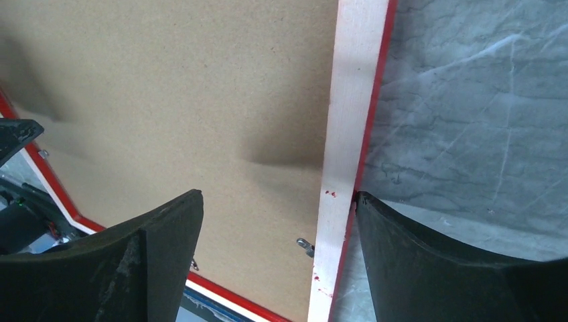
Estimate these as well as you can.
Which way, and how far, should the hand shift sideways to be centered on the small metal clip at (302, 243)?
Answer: 0.015 m to the right.
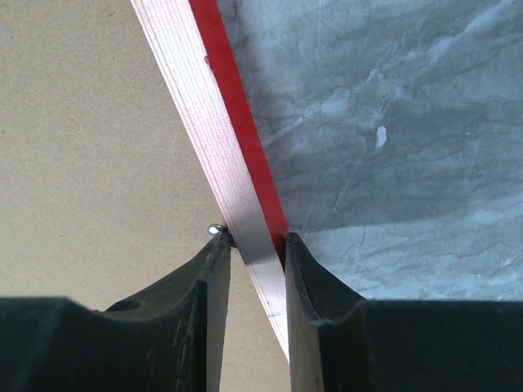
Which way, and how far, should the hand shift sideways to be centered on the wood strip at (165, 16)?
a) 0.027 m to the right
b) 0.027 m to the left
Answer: b
